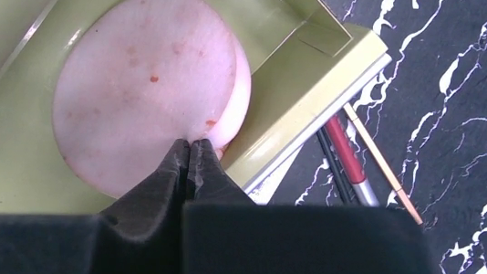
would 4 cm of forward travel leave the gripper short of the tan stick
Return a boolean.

true

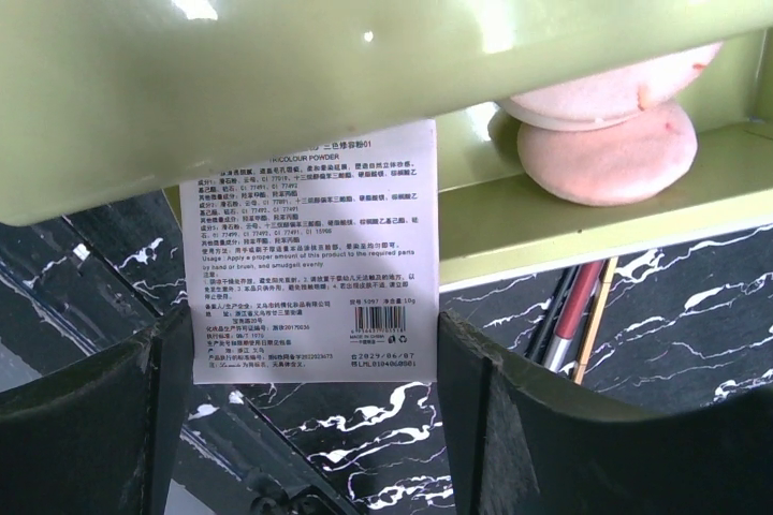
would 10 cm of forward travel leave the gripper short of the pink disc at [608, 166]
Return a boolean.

false

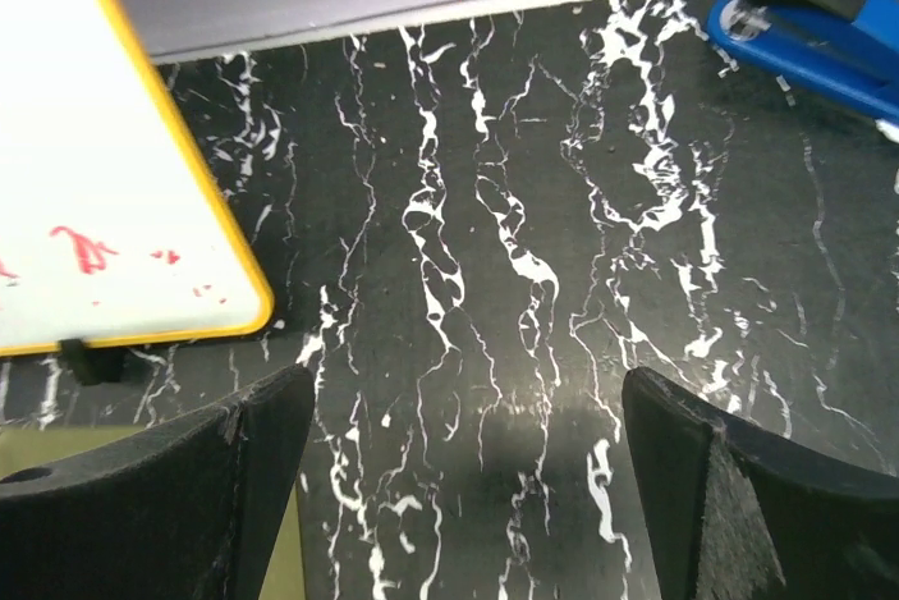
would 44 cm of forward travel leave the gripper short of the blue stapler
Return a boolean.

false

